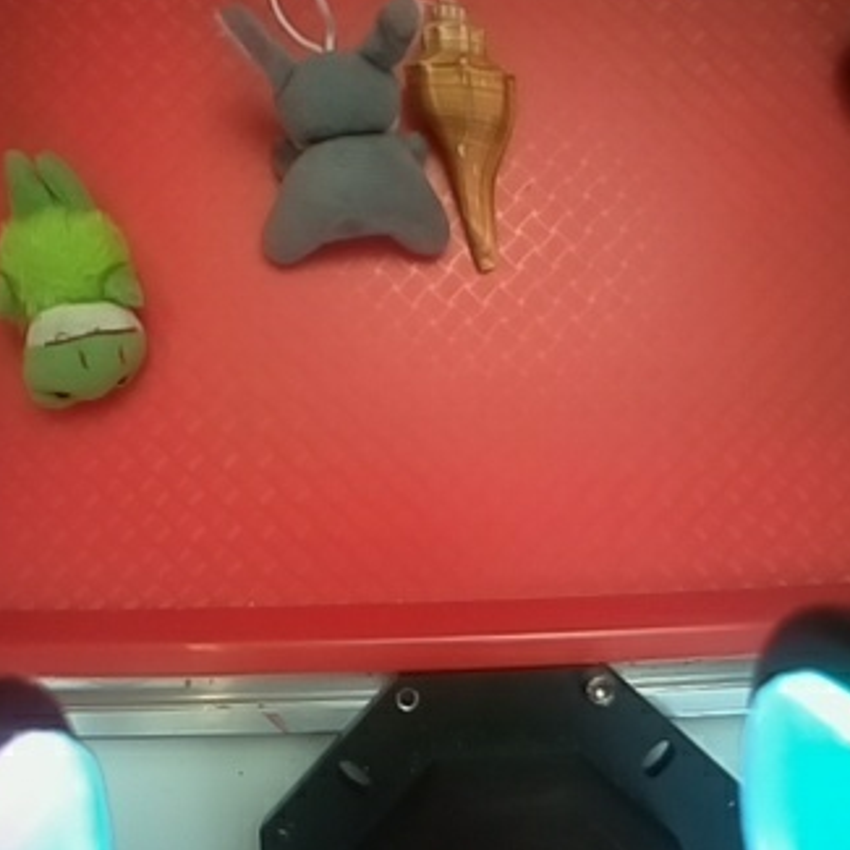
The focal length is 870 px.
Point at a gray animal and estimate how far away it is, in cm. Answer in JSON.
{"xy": [338, 145], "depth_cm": 25.5}
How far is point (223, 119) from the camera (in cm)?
29.1
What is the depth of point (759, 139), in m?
0.29
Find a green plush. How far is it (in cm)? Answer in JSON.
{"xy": [66, 289], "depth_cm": 25.4}
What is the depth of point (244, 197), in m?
0.29
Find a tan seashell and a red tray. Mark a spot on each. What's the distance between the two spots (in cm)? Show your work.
Tan seashell: pixel (466, 134), depth ~ 26.9 cm
Red tray: pixel (419, 513), depth ~ 28.1 cm
Difference across the image ~ 12.1 cm
Depth difference = 28.1 - 26.9 = 1.2 cm
Total distance = sqrt(difference across the image**2 + depth difference**2) = sqrt(12.1**2 + 1.2**2) = 12.2 cm
